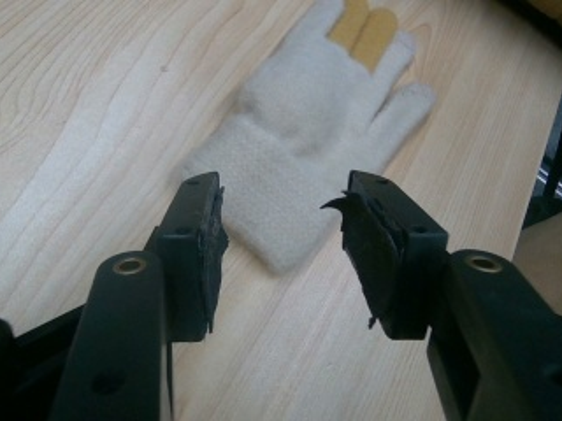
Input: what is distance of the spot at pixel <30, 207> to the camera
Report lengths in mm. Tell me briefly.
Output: The camera is 168 mm from the spot at pixel <30, 207>.
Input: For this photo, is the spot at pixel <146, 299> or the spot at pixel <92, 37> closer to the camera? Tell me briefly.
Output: It looks like the spot at pixel <146, 299> is nearer.
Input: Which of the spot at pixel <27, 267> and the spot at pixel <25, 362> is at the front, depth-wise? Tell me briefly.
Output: The spot at pixel <25, 362> sits closer.
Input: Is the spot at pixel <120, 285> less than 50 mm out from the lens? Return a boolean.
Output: False
